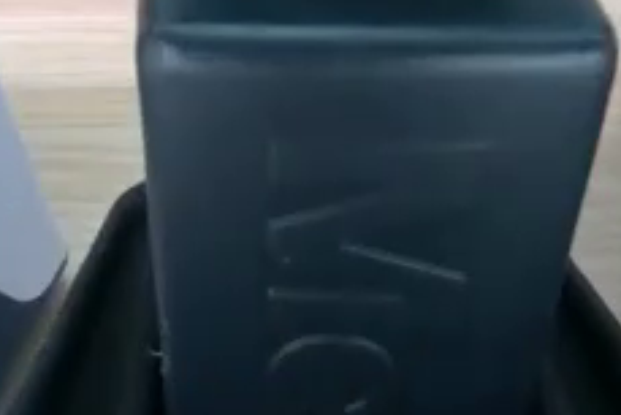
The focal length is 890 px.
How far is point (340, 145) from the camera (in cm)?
6.6
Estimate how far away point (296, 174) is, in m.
0.068
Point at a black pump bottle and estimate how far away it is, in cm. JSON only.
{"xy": [375, 36], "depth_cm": 6.2}
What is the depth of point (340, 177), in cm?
6.8
